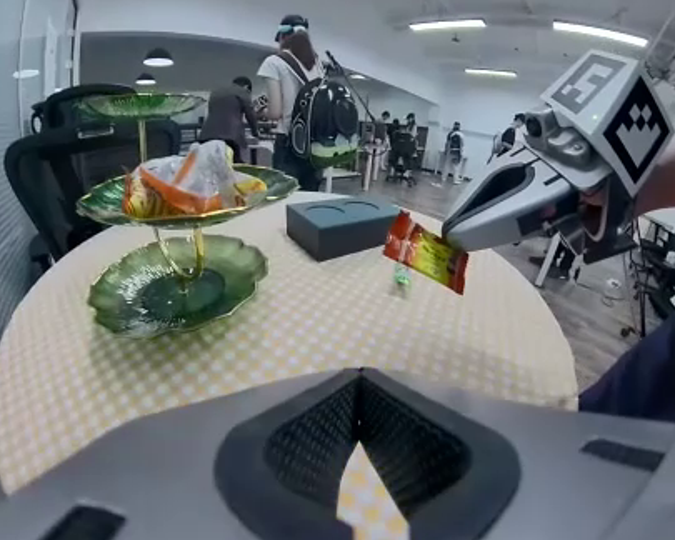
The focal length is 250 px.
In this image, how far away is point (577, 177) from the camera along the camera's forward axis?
120 millimetres

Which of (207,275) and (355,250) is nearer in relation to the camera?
(207,275)

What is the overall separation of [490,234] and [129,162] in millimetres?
889

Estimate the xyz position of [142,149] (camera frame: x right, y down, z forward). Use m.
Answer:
(-0.267, -0.156, 0.272)

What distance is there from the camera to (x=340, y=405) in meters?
0.097

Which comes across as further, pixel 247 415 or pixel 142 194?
pixel 142 194

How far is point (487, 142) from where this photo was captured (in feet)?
16.385

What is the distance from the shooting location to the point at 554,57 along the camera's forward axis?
2.892 meters

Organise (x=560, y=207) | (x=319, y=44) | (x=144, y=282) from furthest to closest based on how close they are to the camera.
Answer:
(x=319, y=44) > (x=144, y=282) > (x=560, y=207)

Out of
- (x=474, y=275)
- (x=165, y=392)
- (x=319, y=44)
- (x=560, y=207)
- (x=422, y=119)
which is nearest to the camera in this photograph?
(x=560, y=207)

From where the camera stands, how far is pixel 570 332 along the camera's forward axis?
130.7 cm

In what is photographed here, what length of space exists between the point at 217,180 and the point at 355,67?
5.095m

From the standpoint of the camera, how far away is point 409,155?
461.6 centimetres

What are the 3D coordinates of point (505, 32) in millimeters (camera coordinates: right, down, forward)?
(2978, -4235, 2766)

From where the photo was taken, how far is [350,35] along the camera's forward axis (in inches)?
129.70

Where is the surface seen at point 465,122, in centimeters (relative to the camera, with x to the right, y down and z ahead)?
(317.1, -365.0, 514.1)

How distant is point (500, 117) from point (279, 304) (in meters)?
6.780

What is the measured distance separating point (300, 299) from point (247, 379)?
0.147 meters

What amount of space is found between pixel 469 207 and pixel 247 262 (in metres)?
0.325

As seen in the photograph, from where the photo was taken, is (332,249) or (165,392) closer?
(165,392)

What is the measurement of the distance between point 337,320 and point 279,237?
284 millimetres

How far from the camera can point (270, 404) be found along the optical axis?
3.05 inches

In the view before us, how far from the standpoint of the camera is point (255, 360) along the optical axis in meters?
0.277
